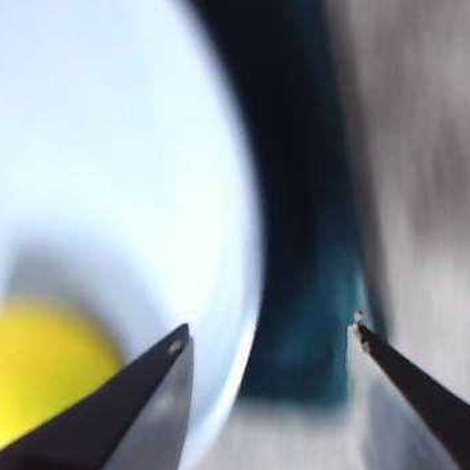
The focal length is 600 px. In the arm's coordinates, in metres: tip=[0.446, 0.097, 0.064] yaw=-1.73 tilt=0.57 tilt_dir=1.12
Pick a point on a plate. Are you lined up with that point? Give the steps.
Plate: at (34, 105)
Where the gripper would land: (357, 309)
Offset right in the image: about -0.102 m
Offset up in the image: about 0.050 m
Image right, in the arm's axes = (cos(yaw), sin(yaw)) = (cos(-1.73), sin(-1.73)) = (-0.159, -0.987)
Image up, in the arm's axes = (-sin(yaw), cos(yaw)) = (0.987, -0.159)
Move = offset right * image right + offset up * image up = -0.102 * (-0.159, -0.987) + 0.050 * (0.987, -0.159) = (0.066, 0.093) m
Goal = tip + move = (0.446, 0.097) + (0.066, 0.093) = (0.512, 0.190) m
Length of the move = sqrt(0.066^2 + 0.093^2) = 0.114 m
Lined up (within 0.02 m)? 0.114 >= 0.02, so no
